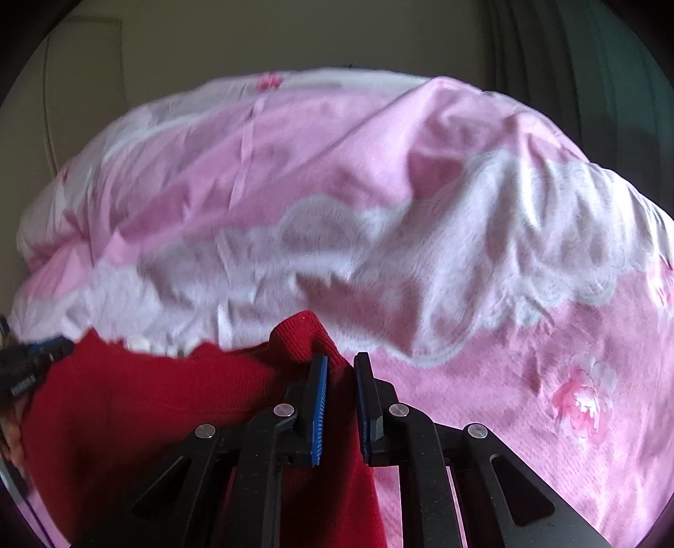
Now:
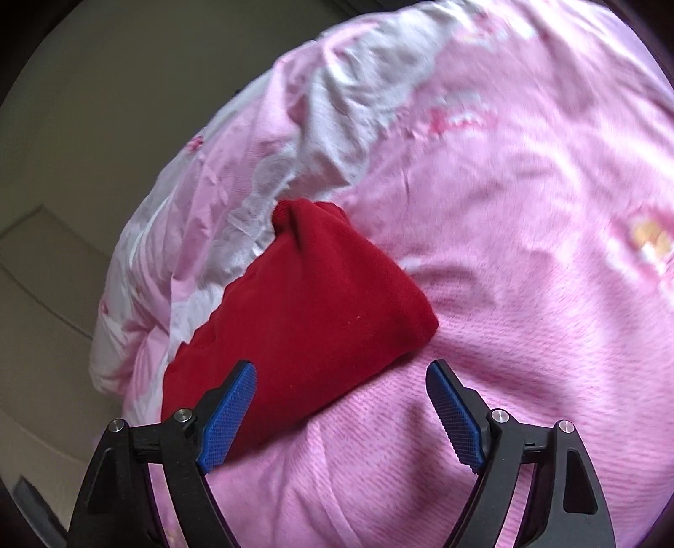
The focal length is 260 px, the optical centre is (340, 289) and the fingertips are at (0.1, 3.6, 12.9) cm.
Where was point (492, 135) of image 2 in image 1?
[591, 456]
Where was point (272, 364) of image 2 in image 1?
out of view
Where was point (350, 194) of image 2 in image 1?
[402, 374]
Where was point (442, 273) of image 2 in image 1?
out of view
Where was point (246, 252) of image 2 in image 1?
[210, 296]
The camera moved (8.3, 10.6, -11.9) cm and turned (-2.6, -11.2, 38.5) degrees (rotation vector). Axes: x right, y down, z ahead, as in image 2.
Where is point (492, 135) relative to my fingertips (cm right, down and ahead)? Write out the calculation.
Same point in image 1: (591, 456)
Lens distortion: too large to triangulate
Depth ~ 16.2 cm
Right of the camera ~ 12.8 cm
Down from the camera ~ -13.0 cm
From the fingertips = (right, down, depth) - fingertips = (12.8, -13.0, 16.2) - (0.1, 3.6, 12.9) = (12.7, -16.6, 3.3) cm
Between the fingers? no
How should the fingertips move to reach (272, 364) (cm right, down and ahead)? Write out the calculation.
Same point in image 1: out of view, so can't triangulate
Depth ~ 16.8 cm
Right of the camera ~ -4.7 cm
Down from the camera ~ 5.1 cm
From the fingertips = (right, down, depth) - fingertips = (-4.7, 5.1, 16.8) - (0.1, 3.6, 12.9) = (-4.8, 1.5, 3.9) cm
Between the fingers? no
